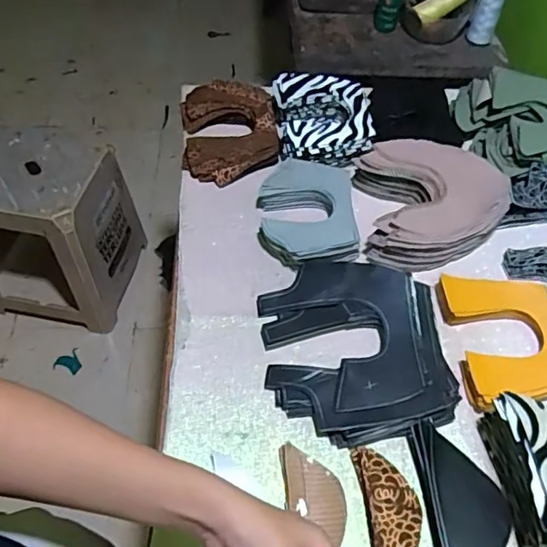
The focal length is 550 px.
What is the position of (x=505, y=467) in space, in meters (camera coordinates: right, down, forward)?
(0.219, 0.183, 0.524)

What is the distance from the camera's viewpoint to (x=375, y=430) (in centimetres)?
54.2

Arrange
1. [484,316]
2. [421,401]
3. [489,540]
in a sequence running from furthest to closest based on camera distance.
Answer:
[484,316]
[421,401]
[489,540]

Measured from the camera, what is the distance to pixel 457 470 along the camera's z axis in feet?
1.70

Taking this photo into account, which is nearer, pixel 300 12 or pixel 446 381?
pixel 446 381

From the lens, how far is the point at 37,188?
1.19m

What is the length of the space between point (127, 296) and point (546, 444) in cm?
117.8

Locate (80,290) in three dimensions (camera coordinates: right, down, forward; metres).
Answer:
(-0.463, 0.040, 1.311)

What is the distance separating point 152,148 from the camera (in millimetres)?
1746

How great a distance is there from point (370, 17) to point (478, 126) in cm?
36.6

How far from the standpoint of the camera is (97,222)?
4.106ft

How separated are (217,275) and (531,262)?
15.20 inches

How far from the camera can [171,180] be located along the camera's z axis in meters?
1.82

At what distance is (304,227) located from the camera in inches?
26.78

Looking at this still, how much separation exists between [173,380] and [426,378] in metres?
0.26

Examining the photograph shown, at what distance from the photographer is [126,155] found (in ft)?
5.72

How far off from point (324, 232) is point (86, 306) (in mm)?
880

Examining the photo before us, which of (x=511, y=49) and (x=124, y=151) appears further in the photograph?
(x=124, y=151)

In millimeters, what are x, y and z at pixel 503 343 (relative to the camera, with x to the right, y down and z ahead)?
(267, 81, 638)

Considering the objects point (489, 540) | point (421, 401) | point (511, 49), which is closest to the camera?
point (489, 540)

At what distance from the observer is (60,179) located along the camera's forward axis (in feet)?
3.90

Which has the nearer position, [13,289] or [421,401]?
[421,401]

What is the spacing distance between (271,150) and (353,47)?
1.166 ft
